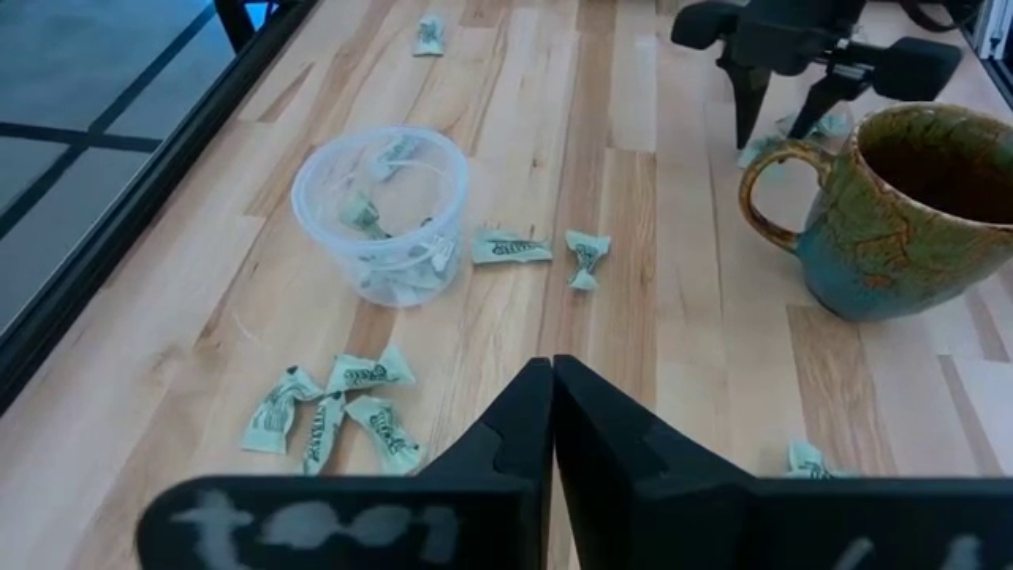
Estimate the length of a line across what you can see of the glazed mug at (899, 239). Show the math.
True span ≈ 11.4 cm
Opposite edges: (861, 121), (922, 309)
Apparent span = √((922 - 861)² + (309 - 121)²) = 198 px
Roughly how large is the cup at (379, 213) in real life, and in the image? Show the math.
True span ≈ 11.3 cm
Opposite edges: (379, 129), (379, 303)
Apparent span = 303 - 129 = 174 px
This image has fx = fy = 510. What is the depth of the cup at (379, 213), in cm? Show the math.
Depth = focal length × true span / apparent span = 510 × 11.3 / 174 = 33.1 cm
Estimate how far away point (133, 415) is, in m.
0.31
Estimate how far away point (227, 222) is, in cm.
40.4
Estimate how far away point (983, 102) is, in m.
0.47
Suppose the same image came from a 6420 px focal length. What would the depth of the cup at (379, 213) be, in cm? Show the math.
Depth = focal length × true span / apparent span = 6420 × 11.3 / 174 = 416.9 cm
